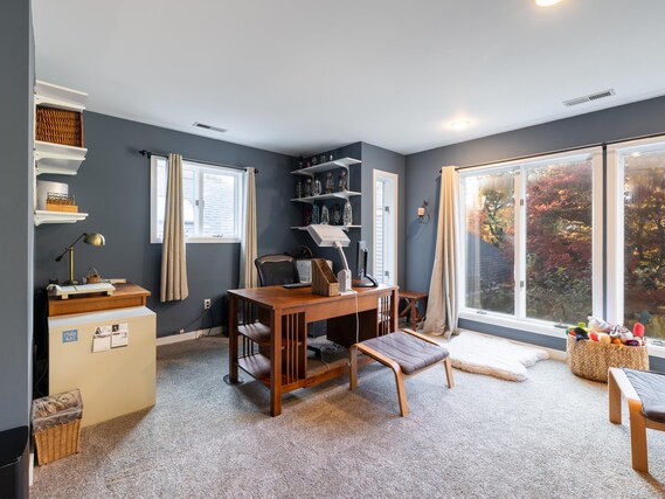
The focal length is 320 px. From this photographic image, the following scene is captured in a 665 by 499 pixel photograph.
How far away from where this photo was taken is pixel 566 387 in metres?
2.61

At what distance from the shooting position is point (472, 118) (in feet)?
10.8

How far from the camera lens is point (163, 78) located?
104 inches

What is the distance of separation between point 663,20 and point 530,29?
70cm

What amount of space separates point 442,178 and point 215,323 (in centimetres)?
344

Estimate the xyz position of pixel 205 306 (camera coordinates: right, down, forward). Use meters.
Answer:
(-1.57, 0.71, 4.10)

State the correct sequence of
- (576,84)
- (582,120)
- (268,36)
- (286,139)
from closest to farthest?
1. (268,36)
2. (576,84)
3. (582,120)
4. (286,139)

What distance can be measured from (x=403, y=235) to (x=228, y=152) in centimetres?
264

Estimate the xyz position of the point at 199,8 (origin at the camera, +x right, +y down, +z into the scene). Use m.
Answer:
(-0.73, -1.33, 1.83)

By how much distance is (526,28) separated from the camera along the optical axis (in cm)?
187

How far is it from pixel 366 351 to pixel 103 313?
1900 millimetres

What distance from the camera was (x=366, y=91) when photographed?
108 inches

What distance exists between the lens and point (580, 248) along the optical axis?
320 cm

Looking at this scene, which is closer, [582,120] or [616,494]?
[616,494]

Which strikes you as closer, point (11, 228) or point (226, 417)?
point (11, 228)

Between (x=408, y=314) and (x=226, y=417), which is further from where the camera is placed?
(x=408, y=314)

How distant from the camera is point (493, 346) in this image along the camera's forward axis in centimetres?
340

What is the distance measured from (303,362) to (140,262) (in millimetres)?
2346

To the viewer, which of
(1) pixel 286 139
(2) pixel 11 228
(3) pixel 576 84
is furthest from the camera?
(1) pixel 286 139

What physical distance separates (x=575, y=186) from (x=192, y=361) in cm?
425

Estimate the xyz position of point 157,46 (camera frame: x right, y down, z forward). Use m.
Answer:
(-1.15, -1.33, 2.19)

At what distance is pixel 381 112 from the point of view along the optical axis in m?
3.20

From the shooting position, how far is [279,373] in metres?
2.27
